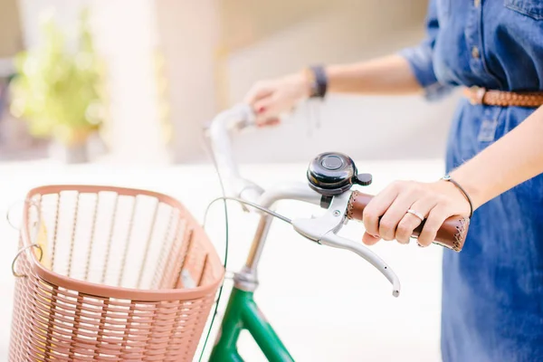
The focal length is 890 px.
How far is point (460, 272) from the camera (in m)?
1.212
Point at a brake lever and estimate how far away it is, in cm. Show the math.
Pixel: (331, 239)
Endpoints: (296, 219), (399, 282)
Apparent size = √((399 - 296)² + (282 - 219)²) = 121 px
Physical size ≈ 12.2 cm
Distance from the camera = focal length × physical size / apparent size = 890 × 12.2 / 121 = 89.7 cm
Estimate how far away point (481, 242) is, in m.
1.158
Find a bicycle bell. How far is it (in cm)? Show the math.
Pixel: (335, 174)
Endpoints: (308, 171), (371, 177)
Apparent size = √((371 - 308)² + (177 - 171)²) = 63 px
Physical size ≈ 6.5 cm
Distance from the camera = focal length × physical size / apparent size = 890 × 6.5 / 63 = 91.8 cm
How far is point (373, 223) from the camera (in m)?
0.870
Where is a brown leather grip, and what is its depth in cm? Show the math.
Pixel: (443, 233)
Endpoints: (348, 203), (465, 236)
Apparent size = √((465 - 348)² + (236 - 203)²) = 122 px
Physical size ≈ 11.7 cm
Distance from the camera = focal length × physical size / apparent size = 890 × 11.7 / 122 = 85.4 cm
